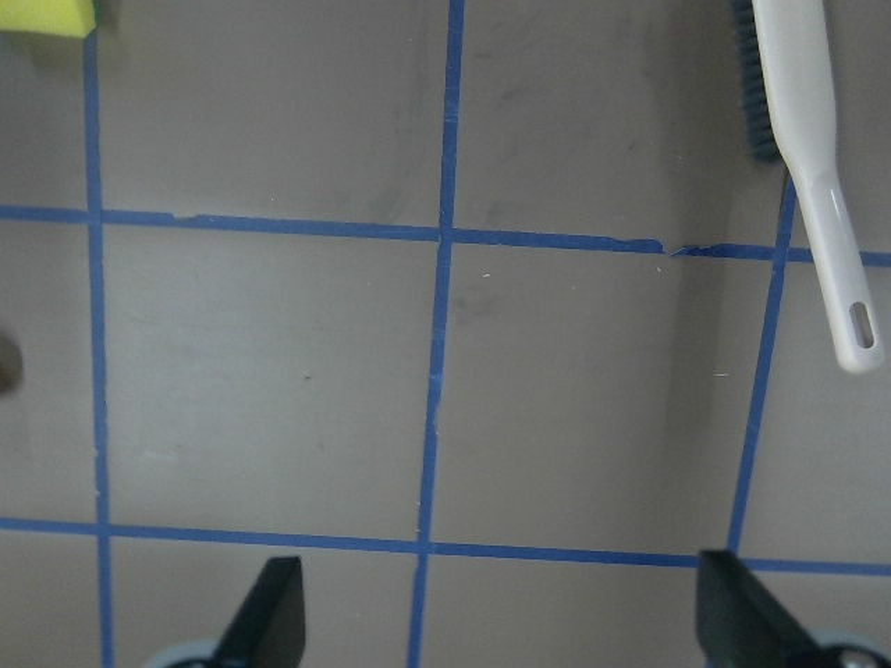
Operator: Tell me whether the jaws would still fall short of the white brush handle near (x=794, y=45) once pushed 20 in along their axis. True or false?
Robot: False
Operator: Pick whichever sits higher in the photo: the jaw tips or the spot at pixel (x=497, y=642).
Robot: The jaw tips
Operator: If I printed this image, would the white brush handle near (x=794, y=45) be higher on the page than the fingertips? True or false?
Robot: True
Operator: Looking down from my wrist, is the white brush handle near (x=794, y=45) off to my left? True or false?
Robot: False
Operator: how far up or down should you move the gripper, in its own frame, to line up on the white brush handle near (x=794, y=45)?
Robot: Up by 7.5 in
